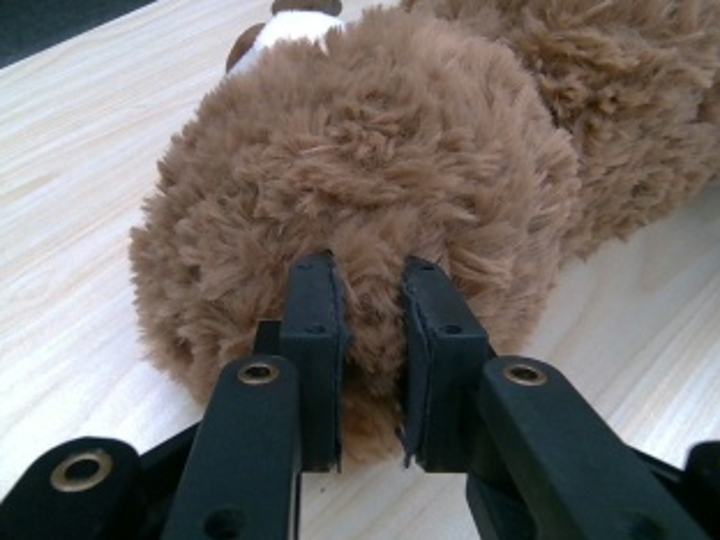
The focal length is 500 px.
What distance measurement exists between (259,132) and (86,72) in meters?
0.25

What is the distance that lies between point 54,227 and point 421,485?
0.20 meters

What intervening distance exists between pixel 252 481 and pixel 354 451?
6.9cm

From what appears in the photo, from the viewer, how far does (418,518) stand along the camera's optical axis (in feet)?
0.56

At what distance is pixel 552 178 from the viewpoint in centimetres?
14.8

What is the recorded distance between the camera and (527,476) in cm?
6.4

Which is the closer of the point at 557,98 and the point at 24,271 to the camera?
the point at 557,98

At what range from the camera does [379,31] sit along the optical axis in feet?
0.44

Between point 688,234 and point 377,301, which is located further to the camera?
point 688,234

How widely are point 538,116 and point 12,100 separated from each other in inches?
11.85

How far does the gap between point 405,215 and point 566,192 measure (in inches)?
2.31

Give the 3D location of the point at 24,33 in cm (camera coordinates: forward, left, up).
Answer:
(140.5, 100.5, 71.0)

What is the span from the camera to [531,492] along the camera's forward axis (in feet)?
0.20

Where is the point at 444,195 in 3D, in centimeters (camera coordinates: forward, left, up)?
(12.3, -2.0, 1.8)

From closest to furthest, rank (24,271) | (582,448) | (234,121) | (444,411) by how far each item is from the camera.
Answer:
(582,448) → (444,411) → (234,121) → (24,271)

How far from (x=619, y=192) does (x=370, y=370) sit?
147 mm

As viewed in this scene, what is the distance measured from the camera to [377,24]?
0.14 metres

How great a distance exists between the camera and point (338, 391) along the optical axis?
0.09 m

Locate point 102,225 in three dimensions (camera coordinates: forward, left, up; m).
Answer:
(0.233, 0.125, 0.022)

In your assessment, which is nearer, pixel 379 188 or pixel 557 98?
pixel 379 188

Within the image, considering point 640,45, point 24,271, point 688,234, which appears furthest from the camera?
point 688,234

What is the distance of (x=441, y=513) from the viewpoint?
0.17m

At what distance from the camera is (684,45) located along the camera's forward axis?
0.17 metres
